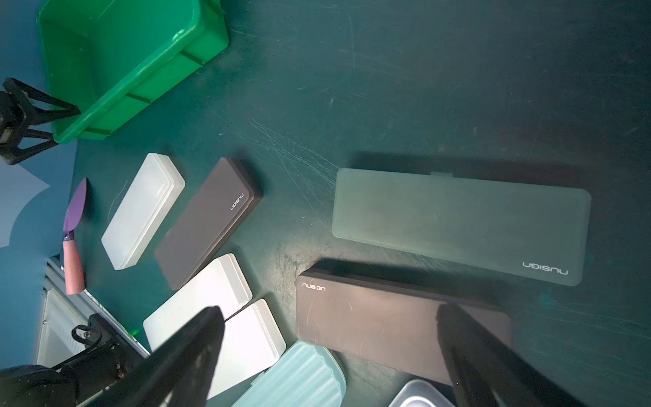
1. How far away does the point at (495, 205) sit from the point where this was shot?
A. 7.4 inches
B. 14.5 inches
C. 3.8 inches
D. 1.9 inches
A. 7.4 inches
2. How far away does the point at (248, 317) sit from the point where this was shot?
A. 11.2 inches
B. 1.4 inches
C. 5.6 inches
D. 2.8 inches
A. 11.2 inches
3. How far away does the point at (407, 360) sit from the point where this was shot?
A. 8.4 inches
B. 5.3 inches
A. 8.4 inches
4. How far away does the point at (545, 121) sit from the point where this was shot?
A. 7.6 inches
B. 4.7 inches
A. 7.6 inches
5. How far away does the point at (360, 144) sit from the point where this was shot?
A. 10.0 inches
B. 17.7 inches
A. 10.0 inches
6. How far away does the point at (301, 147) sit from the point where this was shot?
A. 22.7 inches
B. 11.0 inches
B. 11.0 inches
